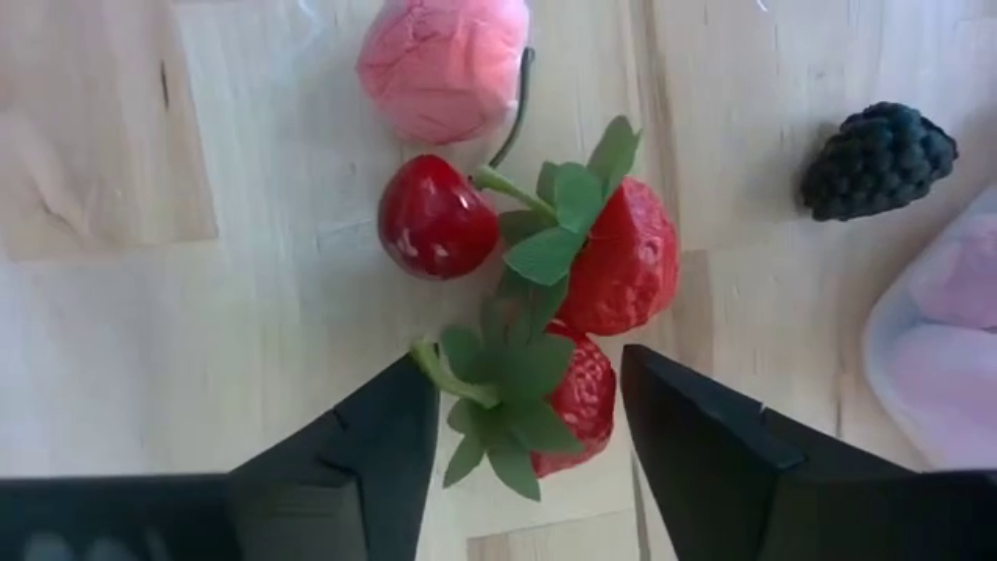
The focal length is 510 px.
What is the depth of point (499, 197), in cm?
10.9
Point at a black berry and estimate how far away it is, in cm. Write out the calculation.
Pixel: (880, 156)
Endpoints: (837, 132), (908, 203)
Size in pixels = √((908 − 837)² + (203 − 132)²) = 100 px
Physical size ≈ 2.1 cm
Distance from the camera = focal length × physical size ÷ size in pixels = 510 × 2.1 ÷ 100 = 10.7 cm
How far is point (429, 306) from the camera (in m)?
0.116
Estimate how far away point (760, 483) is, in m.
0.062
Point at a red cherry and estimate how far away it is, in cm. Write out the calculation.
Pixel: (438, 220)
Endpoints: (391, 179), (478, 266)
Size in pixels = √((478 − 391)² + (266 − 179)²) = 123 px
Physical size ≈ 2.4 cm
Distance from the camera = focal length × physical size ÷ size in pixels = 510 × 2.4 ÷ 123 = 10.0 cm
